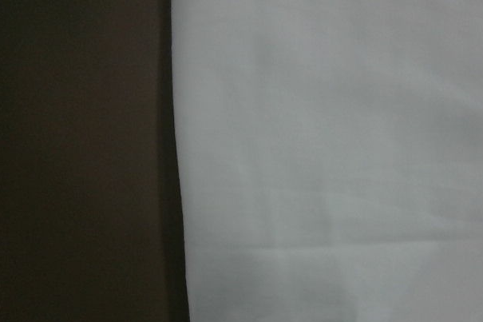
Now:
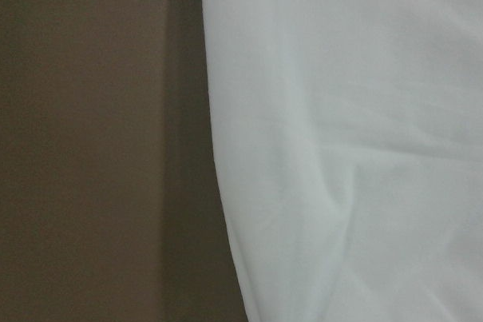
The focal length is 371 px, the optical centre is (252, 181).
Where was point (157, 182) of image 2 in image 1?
[166, 318]
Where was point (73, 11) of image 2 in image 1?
[59, 149]
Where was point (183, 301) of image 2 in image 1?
out of view
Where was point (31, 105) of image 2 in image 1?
[22, 256]
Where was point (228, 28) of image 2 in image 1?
[226, 142]
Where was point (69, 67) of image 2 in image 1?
[60, 209]
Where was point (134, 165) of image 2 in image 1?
[139, 304]
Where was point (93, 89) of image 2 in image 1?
[87, 228]
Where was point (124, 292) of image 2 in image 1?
out of view
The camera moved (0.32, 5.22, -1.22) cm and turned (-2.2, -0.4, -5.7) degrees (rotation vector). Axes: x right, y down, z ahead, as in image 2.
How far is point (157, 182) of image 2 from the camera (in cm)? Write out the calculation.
Same point in image 1: (166, 318)
Lens distortion: small
With the camera's turn undone = (166, 318) rotated by (2.2, 0.4, 5.7) degrees = (158, 293)
Parallax in y = 293 − 182 = 111 px
Pixels from centre = 293 − 181 = 112 px
Depth = (focal length × move down − pixels from centre × move ahead) / parallax = (371 × 5.22 − 112 × (-1.22)) / 111 = (1936.62 − (-136.64)) / 111 = 2073.26 / 111 = 18.7 cm
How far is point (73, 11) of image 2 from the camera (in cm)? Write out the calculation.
Same point in image 1: (59, 149)
Lens distortion: small
With the camera's turn undone = (59, 149) rotated by (2.2, 0.4, 5.7) degrees = (66, 116)
Parallax in y = 116 − 11 = 105 px
Pixels from centre = 116 − 181 = -65 px
Depth = (focal length × move down − pixels from centre × move ahead) / parallax = (371 × 5.22 − (-65) × (-1.22)) / 105 = (1936.62 − 79.3) / 105 = 1857.32 / 105 = 17.7 cm
